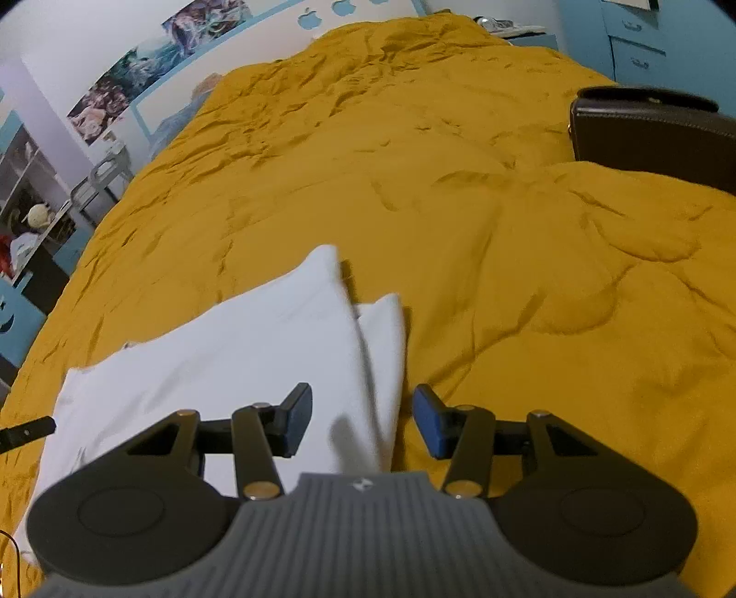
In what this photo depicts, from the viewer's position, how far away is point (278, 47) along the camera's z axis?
123.0 centimetres

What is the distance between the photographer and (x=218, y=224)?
508 millimetres

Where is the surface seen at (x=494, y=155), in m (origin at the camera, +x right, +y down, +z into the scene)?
(0.135, -0.161, 0.312)

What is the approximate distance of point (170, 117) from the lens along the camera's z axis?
3.695 ft

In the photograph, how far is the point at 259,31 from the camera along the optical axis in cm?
116.9

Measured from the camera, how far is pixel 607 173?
23.1 centimetres

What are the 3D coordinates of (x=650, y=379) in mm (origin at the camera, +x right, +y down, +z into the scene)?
(142, 34, 123)

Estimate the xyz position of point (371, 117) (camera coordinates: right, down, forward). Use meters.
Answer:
(0.014, -0.342, 0.542)

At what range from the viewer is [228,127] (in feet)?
3.32

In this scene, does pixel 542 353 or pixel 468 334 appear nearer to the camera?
pixel 542 353

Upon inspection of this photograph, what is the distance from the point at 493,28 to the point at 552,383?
58.57 inches

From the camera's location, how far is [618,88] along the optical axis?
22.3 centimetres

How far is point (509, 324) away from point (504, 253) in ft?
0.20

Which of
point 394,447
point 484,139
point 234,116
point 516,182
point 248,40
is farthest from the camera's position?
point 248,40

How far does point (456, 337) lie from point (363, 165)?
290 millimetres

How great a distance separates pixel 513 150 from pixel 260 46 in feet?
5.11

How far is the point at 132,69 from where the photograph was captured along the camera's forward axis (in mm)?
1164

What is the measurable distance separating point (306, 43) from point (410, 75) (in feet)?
3.09

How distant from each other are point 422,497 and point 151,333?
0.43 meters

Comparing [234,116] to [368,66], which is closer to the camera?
[368,66]

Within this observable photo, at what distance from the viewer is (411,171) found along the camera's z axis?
341mm

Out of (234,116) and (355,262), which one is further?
(234,116)

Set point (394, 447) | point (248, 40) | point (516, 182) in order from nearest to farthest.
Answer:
point (394, 447), point (516, 182), point (248, 40)
